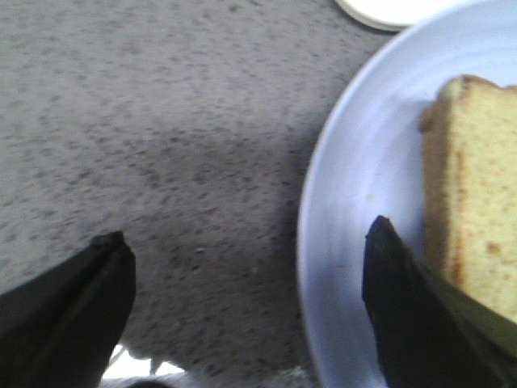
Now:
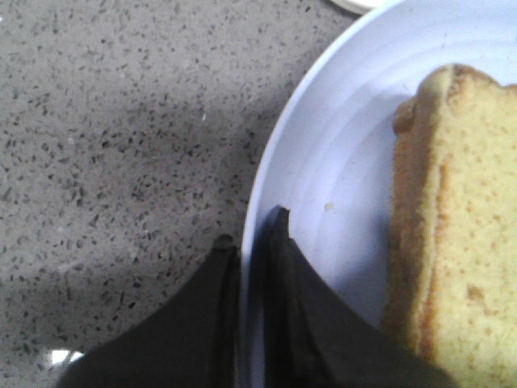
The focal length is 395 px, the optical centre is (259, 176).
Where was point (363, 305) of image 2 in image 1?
hidden
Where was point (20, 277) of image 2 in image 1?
hidden
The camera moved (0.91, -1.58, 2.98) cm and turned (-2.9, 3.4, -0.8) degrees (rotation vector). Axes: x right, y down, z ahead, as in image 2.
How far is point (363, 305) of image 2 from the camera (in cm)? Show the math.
Same point in image 1: hidden, so can't triangulate
Depth by eye ~ 15.1 cm
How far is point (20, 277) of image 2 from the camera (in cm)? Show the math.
Same point in image 1: hidden, so can't triangulate
Depth by eye ~ 13.6 cm
